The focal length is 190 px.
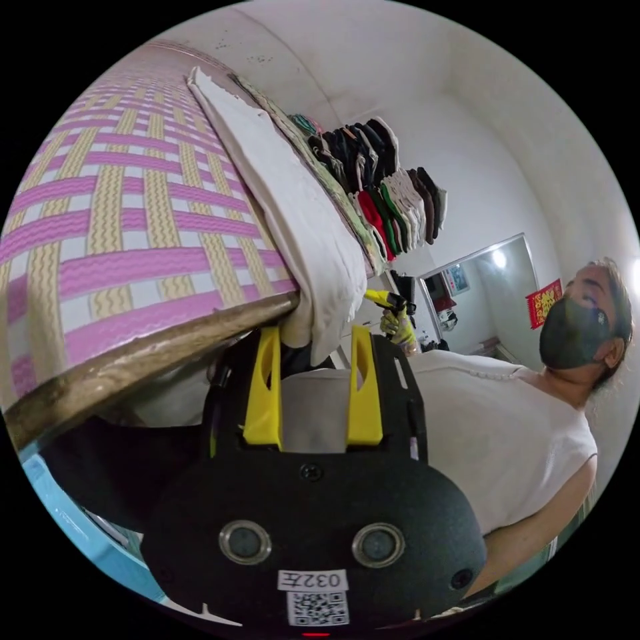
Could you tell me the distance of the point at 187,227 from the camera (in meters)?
0.075

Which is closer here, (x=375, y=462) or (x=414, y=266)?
(x=375, y=462)

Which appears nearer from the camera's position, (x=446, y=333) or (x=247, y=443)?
(x=247, y=443)

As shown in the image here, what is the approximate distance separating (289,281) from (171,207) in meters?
0.099

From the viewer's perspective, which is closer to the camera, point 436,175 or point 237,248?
point 237,248

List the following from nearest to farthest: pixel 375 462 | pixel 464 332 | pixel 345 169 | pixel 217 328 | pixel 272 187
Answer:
1. pixel 375 462
2. pixel 217 328
3. pixel 272 187
4. pixel 345 169
5. pixel 464 332

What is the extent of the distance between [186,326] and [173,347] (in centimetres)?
1.1

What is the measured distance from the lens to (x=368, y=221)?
2.289ft

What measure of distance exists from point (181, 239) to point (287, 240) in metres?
0.091

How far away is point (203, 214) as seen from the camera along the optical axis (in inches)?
3.43

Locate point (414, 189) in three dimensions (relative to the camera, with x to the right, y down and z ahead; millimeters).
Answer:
(386, -568, 593)

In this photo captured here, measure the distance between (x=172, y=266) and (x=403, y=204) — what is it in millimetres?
841

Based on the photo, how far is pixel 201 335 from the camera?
7.3 centimetres

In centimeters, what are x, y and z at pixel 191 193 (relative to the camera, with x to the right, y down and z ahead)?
(-7.9, -8.1, 8.0)

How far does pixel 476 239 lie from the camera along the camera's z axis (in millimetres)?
1403

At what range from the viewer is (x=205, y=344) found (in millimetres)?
76

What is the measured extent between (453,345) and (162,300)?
492.2cm

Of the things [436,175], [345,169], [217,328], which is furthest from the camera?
[436,175]

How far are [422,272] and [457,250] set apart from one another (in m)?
0.464

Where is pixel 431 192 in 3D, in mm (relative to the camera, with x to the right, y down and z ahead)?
(460, -561, 582)

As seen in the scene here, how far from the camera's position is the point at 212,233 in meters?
0.091

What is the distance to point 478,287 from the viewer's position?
3200 millimetres

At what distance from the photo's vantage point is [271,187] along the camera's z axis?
0.139 metres
